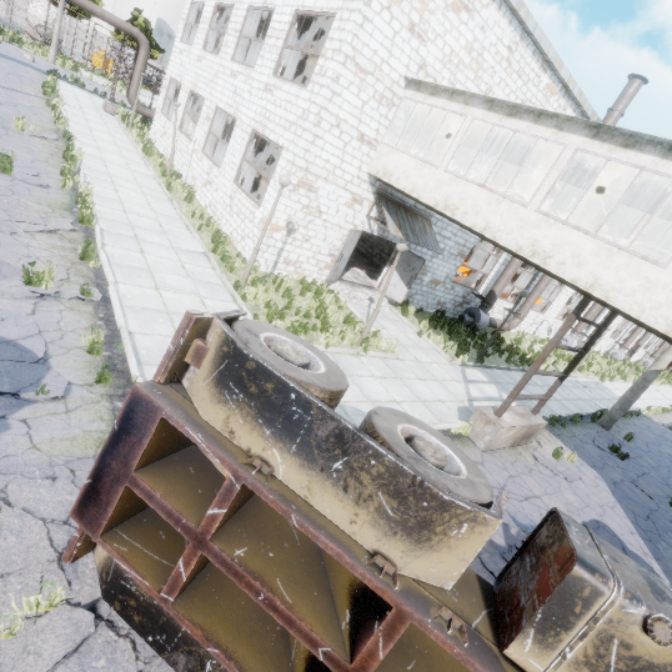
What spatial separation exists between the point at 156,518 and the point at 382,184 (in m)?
13.3

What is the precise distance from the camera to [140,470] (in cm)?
338

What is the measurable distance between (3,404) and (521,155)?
1493 cm

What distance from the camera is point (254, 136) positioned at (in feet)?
49.7

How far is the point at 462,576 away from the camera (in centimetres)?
324

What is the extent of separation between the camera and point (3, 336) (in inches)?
244

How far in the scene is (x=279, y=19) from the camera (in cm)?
1429

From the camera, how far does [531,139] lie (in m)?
12.6

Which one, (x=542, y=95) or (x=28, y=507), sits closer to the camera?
(x=28, y=507)

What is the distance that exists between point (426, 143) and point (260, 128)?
996 cm

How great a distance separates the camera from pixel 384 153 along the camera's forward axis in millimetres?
13266

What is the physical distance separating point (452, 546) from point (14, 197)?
12.6 metres

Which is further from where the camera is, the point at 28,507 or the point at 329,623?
the point at 28,507

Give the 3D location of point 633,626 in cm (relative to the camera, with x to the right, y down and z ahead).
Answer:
(181, 177, 236)

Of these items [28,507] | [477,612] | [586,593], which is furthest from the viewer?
[28,507]

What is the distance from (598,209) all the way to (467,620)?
78.2 ft

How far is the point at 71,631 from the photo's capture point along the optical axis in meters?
3.58

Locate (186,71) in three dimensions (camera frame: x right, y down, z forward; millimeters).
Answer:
(-7930, -14106, 21652)

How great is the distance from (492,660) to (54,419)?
559 centimetres

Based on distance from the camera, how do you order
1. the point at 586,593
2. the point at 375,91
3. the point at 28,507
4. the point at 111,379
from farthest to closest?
the point at 375,91, the point at 111,379, the point at 28,507, the point at 586,593

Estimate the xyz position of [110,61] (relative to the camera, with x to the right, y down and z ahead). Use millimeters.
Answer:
(-23698, -28917, 43080)

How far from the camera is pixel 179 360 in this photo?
3.47 m

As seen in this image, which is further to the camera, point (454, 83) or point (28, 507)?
point (454, 83)
